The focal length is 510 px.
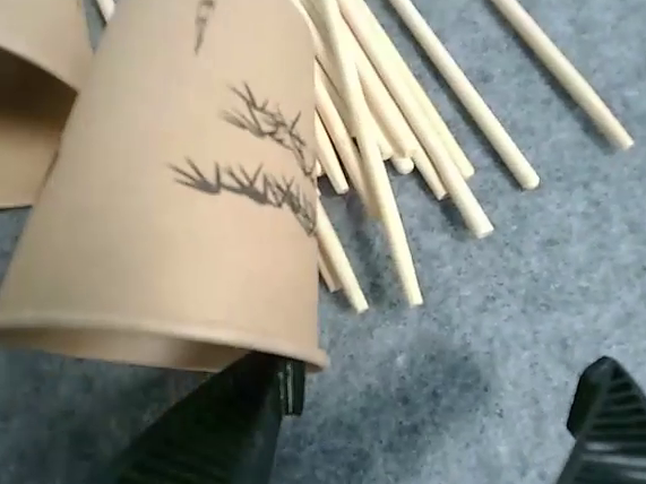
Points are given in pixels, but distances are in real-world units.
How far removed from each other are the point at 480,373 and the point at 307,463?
0.05 meters

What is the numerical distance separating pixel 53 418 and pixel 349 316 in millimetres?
90

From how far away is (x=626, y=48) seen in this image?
0.558 feet

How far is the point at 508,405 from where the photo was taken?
13.9cm

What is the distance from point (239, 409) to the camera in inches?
3.69

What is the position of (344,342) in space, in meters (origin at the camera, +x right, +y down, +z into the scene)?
(0.006, 0.029, 0.148)

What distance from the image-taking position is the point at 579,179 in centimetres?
15.8

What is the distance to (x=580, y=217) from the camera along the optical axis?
154mm

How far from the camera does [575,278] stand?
148mm

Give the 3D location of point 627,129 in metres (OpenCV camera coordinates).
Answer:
(0.097, -0.036, 0.161)

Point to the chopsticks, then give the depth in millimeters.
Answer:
(412, 114), 160 millimeters

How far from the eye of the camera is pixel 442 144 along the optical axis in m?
0.16

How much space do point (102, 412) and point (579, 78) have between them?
17.7 cm

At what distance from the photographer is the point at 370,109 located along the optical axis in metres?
0.17

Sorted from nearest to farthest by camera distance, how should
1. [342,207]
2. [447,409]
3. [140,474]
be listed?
[140,474] < [447,409] < [342,207]

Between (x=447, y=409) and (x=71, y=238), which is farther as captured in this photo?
(x=447, y=409)

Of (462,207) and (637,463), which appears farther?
(462,207)
